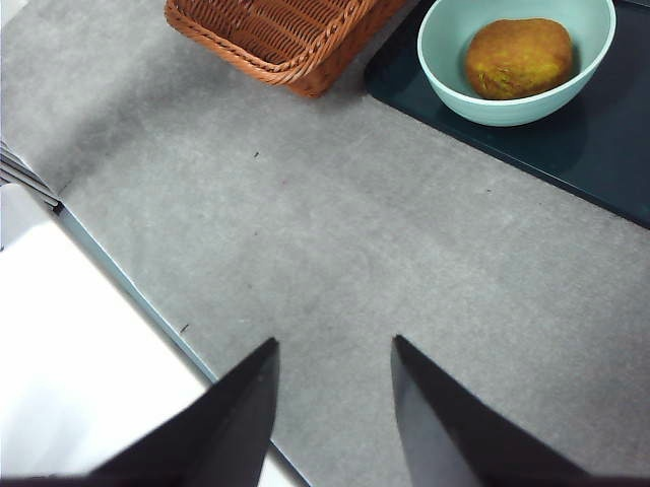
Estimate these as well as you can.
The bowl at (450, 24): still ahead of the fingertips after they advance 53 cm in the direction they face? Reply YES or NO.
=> NO.
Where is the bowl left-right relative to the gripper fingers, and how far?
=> 8.6 cm to the right.
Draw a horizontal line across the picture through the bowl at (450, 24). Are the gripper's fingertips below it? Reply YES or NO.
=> YES.
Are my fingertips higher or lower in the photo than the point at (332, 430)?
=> Higher.
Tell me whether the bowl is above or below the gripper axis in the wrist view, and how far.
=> 9.9 cm up.
